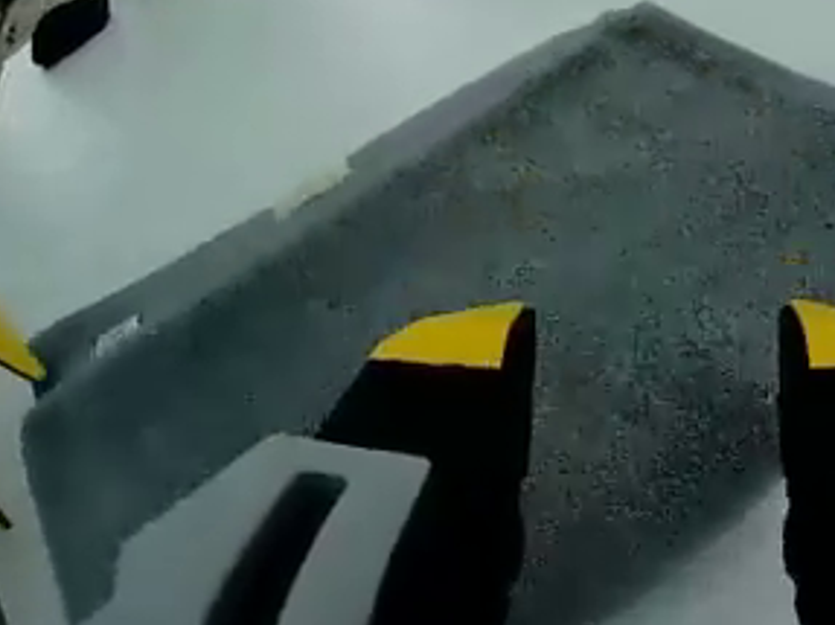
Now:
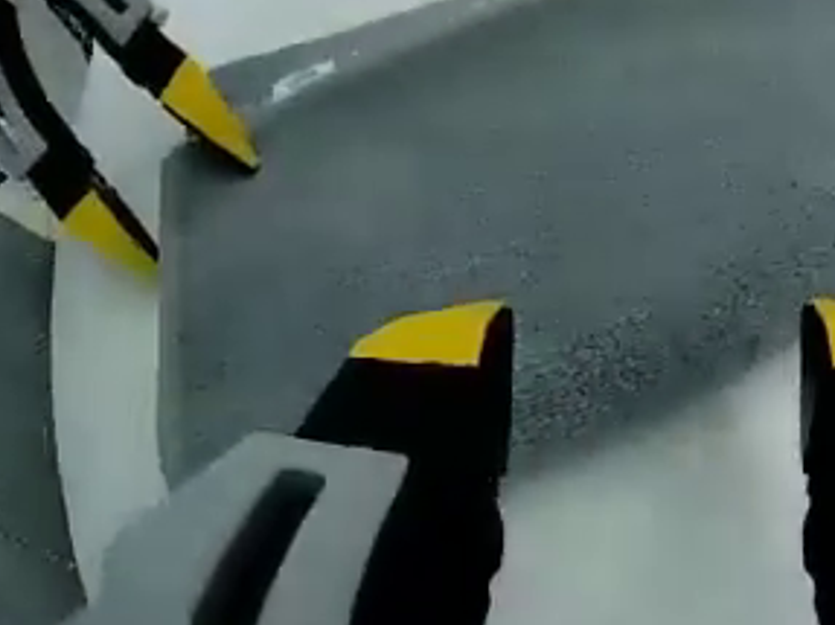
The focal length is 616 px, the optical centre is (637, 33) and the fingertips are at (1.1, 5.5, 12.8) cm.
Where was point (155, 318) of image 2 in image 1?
[50, 578]
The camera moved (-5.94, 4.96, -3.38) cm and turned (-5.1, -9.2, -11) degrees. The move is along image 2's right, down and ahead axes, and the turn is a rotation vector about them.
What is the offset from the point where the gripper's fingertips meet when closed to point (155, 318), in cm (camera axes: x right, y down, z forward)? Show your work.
Same point in image 1: (50, 578)
Lens distortion: too large to triangulate
Depth by eye ≈ 15.8 cm
Right of the camera ≈ -18.0 cm
Down from the camera ≈ 10.7 cm
From the fingertips = (right, down, depth) - fingertips = (-18.0, 10.7, 15.8) - (1.1, 5.5, 12.8) = (-19.1, 5.2, 3.0) cm
Between the fingers? no
